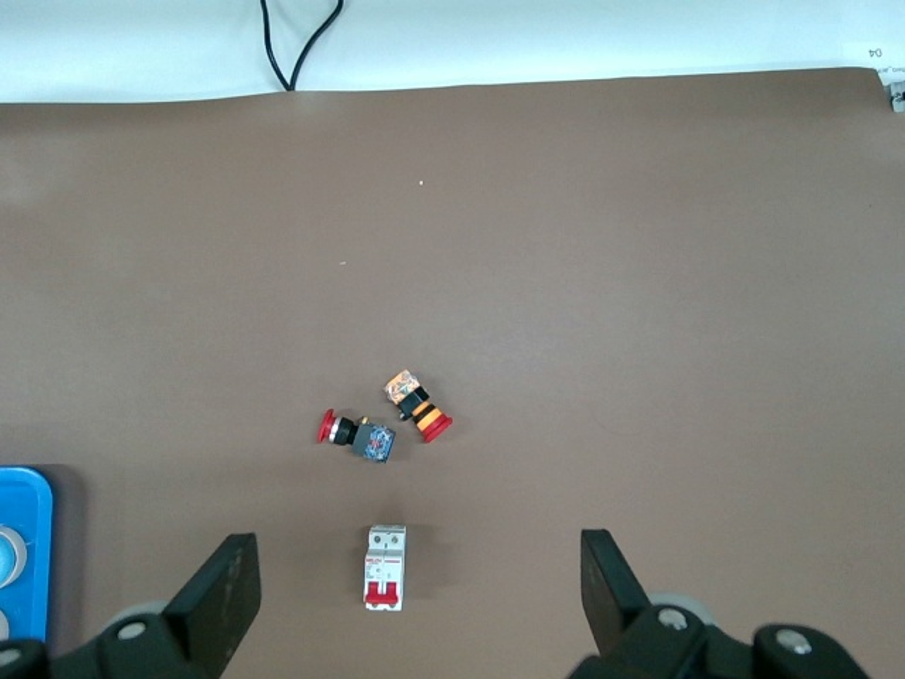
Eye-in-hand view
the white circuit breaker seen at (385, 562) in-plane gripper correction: 5.4 centimetres left, 19.5 centimetres down
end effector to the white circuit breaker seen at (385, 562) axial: 34.6 centimetres
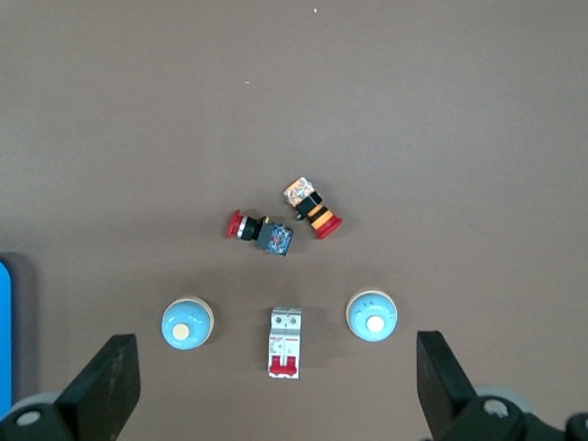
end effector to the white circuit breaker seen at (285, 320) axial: 38.7 centimetres
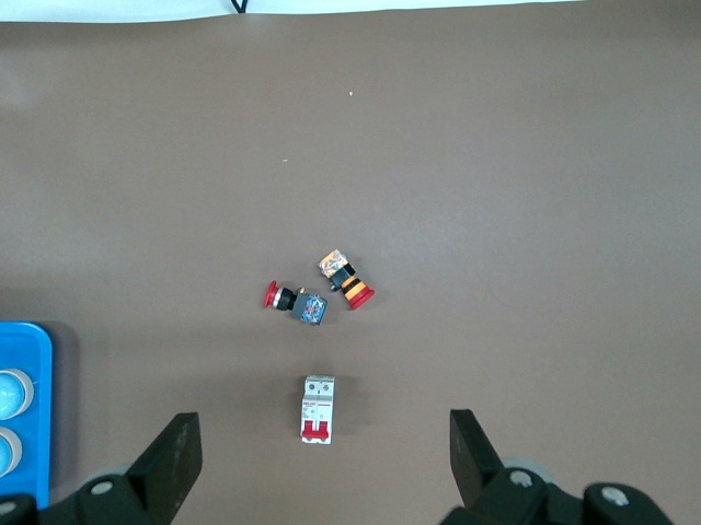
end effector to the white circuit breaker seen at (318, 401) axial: 32.6 centimetres
